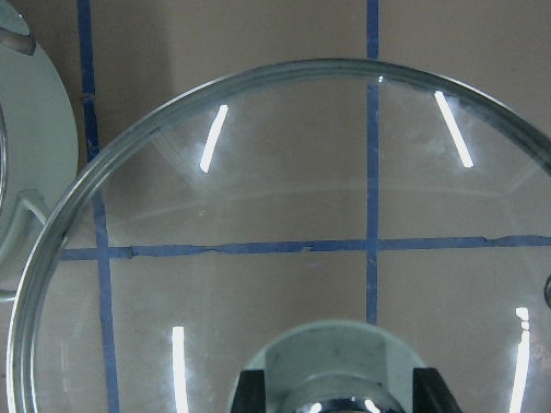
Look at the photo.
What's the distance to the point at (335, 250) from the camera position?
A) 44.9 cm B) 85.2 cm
A

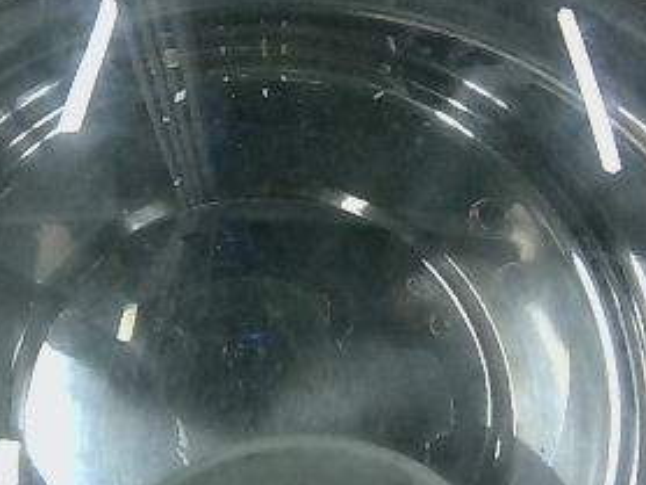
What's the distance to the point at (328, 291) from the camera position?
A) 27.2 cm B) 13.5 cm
A

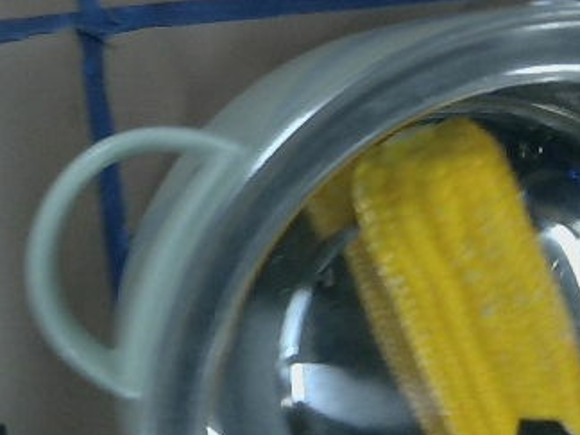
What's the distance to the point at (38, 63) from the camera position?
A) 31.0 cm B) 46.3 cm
A

